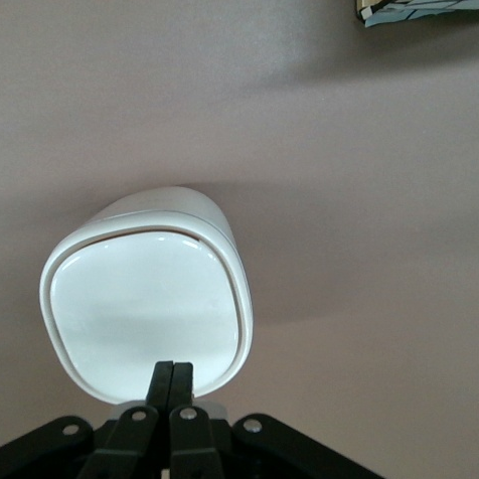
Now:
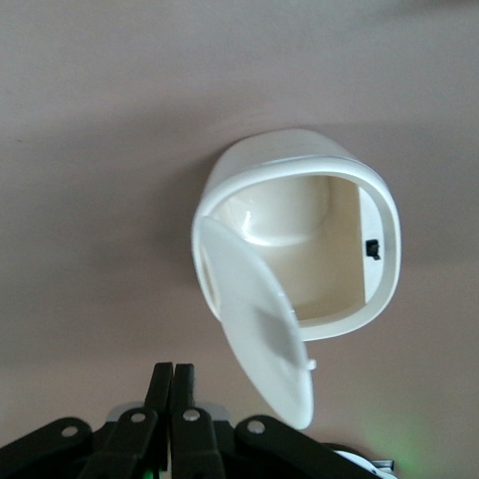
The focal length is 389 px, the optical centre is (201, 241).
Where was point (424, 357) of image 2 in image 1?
[333, 418]
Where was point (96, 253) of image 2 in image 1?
out of view
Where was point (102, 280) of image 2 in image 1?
out of view
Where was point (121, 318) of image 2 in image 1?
[16, 382]
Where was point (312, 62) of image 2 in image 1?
[189, 126]
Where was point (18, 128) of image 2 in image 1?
out of view
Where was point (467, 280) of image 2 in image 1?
[363, 336]
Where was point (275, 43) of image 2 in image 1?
[152, 108]
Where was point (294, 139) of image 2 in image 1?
[162, 196]
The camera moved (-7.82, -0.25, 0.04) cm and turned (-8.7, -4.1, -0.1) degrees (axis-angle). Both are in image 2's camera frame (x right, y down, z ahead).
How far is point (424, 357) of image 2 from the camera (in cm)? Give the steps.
Match in image 1: (333, 418)
Lens distortion: small
With the camera's turn undone = (333, 418) rotated by (8.7, 4.1, 0.1) degrees = (356, 355)
Parallax in x = 356 - 424 = -68 px
Pixels from centre = 356 - 201 = 155 px
Depth = (focal length * move right - pixels from centre * move ahead) / parallax = (389 * (-7.82) - 155 * 0.04) / (-68) = (-3041.98 - 6.2) / (-68) = -3048.18 / (-68) = 44.8 cm
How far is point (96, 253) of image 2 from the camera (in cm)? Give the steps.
Match in image 1: out of view, so can't triangulate
Depth ~ 42.1 cm
